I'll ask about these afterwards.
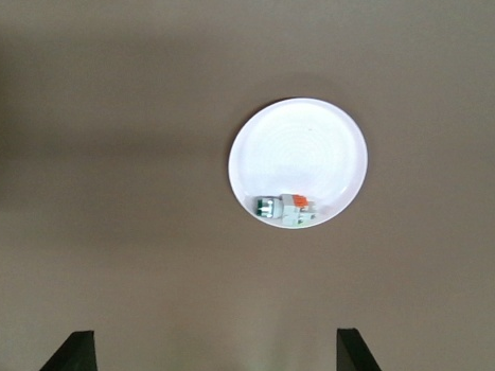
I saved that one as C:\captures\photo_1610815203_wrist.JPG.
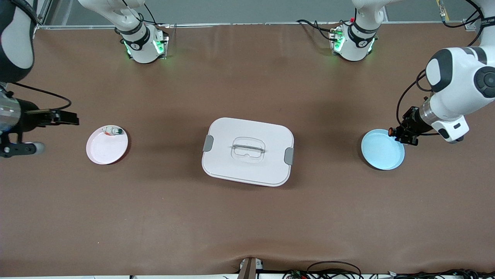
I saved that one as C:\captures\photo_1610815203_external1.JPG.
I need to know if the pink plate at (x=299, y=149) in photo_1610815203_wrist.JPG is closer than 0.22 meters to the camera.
no
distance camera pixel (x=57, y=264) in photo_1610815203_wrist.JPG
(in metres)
about 0.611 meters
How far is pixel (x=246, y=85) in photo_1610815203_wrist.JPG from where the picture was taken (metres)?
about 0.521 meters
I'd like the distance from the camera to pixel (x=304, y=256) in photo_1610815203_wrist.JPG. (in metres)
about 0.625 meters
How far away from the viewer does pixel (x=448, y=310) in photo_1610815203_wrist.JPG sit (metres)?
about 0.680 meters
